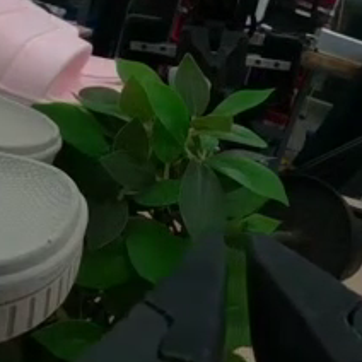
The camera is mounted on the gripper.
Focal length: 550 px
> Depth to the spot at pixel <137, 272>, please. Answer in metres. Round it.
~0.26 metres.
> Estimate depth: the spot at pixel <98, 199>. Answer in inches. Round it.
~11 inches.
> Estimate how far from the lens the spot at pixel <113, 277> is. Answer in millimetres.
~261 millimetres.
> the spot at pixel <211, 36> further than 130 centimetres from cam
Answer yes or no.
No.
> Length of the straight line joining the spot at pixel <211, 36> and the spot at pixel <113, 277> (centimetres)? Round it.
~37 centimetres.
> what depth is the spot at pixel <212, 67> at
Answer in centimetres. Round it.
~53 centimetres.
